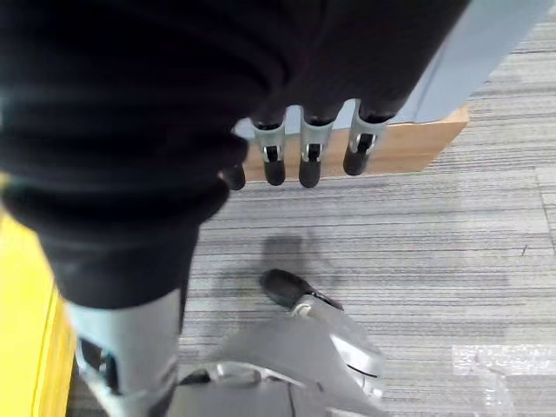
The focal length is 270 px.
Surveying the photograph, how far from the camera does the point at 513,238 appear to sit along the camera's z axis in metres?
0.529

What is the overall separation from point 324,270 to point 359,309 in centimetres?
9.8

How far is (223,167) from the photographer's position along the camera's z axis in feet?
0.215

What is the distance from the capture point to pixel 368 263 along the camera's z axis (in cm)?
55.8

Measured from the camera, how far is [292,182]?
0.617 metres

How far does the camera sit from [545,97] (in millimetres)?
567

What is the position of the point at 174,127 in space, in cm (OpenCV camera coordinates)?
(-1.7, -1.8, 5.1)

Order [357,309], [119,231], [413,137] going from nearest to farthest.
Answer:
[119,231]
[413,137]
[357,309]

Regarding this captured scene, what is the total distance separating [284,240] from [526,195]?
483 mm

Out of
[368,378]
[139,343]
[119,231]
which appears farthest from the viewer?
[368,378]

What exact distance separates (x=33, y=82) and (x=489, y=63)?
40.7 centimetres

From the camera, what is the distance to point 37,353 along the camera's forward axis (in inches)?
15.70

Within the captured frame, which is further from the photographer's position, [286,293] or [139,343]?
[286,293]

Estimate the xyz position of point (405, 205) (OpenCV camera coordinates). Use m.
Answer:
(0.290, -0.035, 0.570)

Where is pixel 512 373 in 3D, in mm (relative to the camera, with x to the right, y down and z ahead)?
(437, 267, 483)

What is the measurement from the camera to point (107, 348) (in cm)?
6.4

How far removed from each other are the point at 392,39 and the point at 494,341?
0.630 meters

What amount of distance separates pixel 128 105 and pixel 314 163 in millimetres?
179

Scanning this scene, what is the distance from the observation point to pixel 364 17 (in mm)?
66

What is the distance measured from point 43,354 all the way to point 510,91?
97.7 cm

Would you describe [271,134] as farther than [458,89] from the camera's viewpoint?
No

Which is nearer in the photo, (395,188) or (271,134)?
(271,134)

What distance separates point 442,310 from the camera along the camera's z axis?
0.524 metres
